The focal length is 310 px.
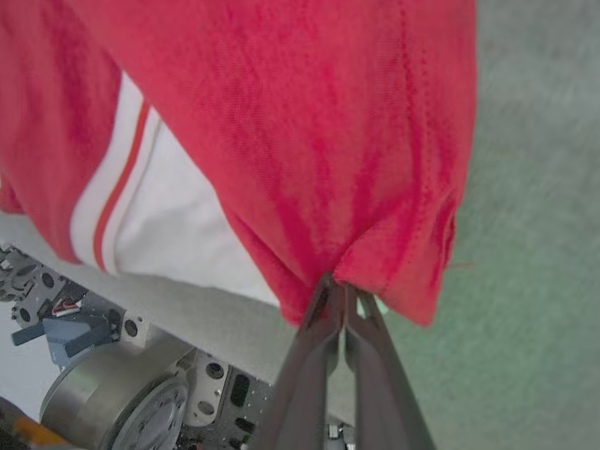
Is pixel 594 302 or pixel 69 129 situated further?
pixel 69 129

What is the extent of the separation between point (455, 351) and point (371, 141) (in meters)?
0.083

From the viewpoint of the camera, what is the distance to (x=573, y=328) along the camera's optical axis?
9.3 centimetres

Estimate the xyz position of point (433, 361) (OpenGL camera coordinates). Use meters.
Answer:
(0.051, -0.053, -0.116)

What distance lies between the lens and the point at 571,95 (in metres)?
0.076

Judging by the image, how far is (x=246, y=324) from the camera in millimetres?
153

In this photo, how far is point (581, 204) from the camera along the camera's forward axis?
0.082 metres

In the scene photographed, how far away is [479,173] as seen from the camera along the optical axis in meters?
0.090

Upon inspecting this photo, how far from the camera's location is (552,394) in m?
0.102

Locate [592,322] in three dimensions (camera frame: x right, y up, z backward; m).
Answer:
(0.095, -0.032, -0.090)

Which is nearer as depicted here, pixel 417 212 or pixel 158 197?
pixel 417 212

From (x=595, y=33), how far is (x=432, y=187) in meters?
0.057

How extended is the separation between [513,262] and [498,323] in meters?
0.023

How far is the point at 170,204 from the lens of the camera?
127 millimetres

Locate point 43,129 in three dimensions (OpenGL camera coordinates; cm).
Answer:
(-10.8, 4.1, -14.1)

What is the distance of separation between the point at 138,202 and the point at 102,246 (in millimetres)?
28

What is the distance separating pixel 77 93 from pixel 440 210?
5.58 inches

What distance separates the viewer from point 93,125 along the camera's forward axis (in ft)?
0.430

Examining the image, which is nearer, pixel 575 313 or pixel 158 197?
pixel 575 313

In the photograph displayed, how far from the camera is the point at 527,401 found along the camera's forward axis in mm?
106

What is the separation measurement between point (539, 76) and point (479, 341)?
0.287 ft
